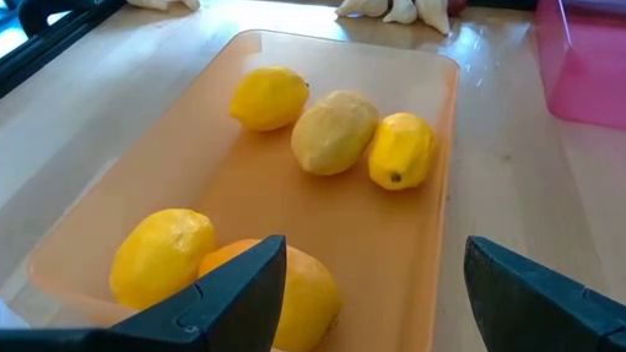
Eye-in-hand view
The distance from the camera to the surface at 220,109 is 33.2 centimeters.
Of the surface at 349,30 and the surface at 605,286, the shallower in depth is the surface at 605,286.
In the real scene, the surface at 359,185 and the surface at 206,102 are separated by 13.5 centimeters, point to point.
